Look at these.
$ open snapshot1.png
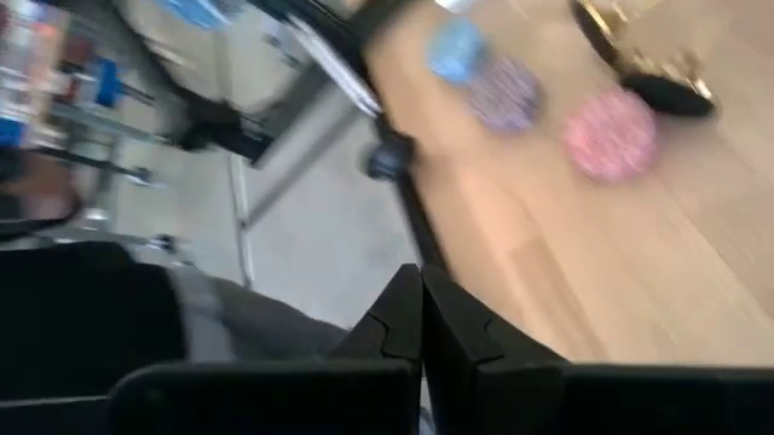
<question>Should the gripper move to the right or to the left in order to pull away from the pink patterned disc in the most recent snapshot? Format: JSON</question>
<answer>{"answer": "left"}</answer>
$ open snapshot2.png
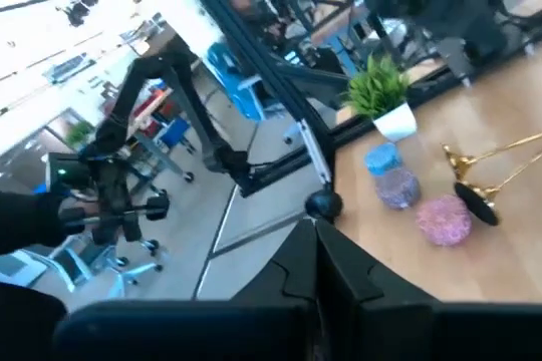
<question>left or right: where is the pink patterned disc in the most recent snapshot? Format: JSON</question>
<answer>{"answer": "right"}</answer>
